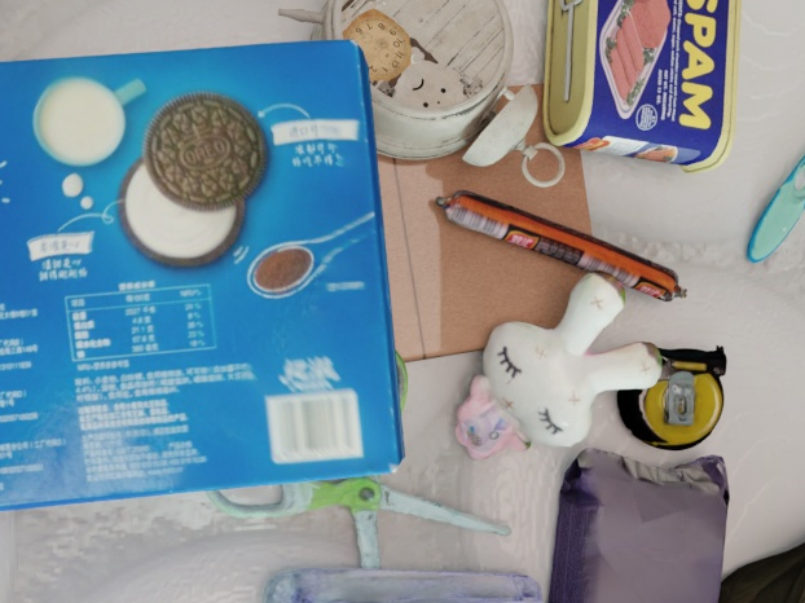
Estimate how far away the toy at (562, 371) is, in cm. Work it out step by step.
Edges: (469, 456), (653, 346)
Real size ≈ 11.6 cm
Size in pixels = sqrt((653 - 469)^2 + (456 - 346)^2) = 214 px
Focal length ≈ 1190 px
Distance from the camera = focal length * real size / size in pixels = 1190 * 11.6 / 214 = 64.5 cm
